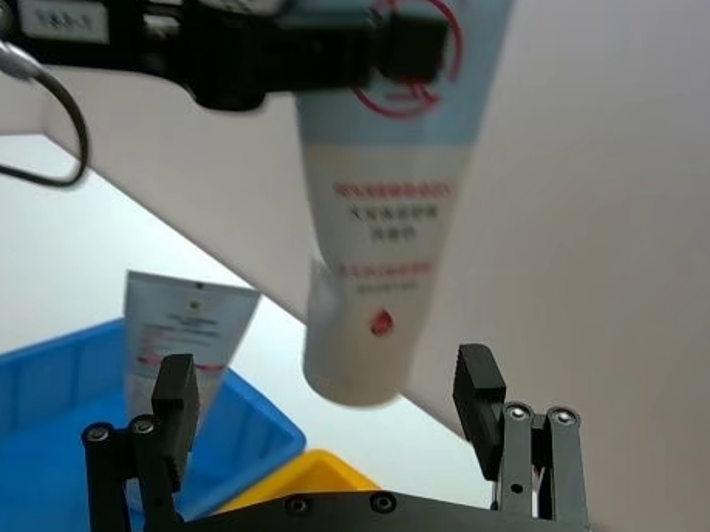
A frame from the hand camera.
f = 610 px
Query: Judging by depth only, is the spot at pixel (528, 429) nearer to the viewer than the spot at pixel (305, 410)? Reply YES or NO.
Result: YES
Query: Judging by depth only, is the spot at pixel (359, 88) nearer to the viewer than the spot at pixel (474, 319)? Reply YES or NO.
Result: YES
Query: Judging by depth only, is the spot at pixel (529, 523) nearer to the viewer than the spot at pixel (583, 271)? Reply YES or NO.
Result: YES
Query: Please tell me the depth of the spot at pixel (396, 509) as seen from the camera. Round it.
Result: 12 cm
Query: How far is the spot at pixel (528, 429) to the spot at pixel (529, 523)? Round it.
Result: 4 cm
